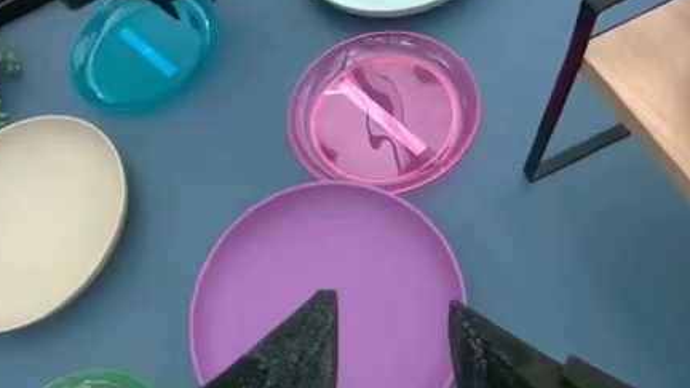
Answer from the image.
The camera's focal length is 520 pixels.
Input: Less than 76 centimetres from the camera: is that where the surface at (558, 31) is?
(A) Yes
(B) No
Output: A
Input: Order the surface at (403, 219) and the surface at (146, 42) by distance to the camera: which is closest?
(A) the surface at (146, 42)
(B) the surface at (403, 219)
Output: B
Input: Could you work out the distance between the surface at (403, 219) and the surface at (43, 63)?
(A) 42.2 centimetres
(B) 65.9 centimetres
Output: A
